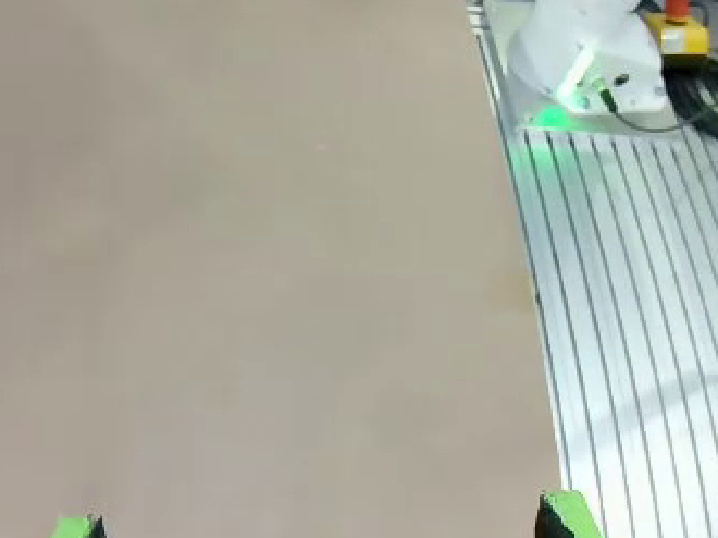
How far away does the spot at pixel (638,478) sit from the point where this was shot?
Approx. 72cm.
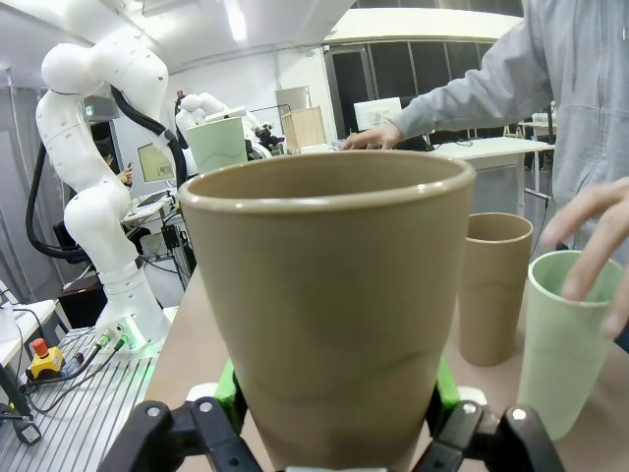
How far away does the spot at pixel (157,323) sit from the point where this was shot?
Approx. 80cm.
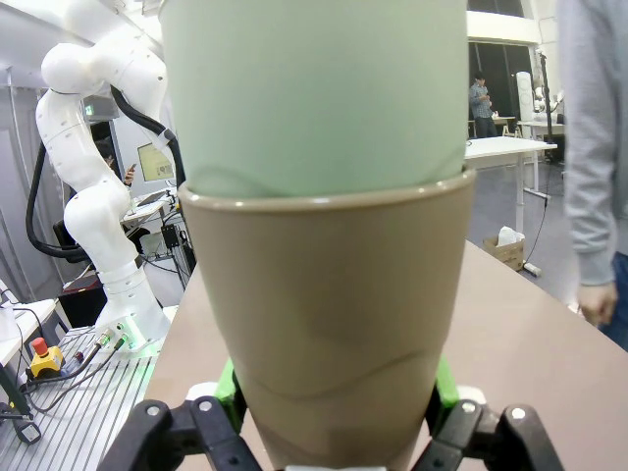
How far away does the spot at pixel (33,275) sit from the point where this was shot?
Approx. 332cm.
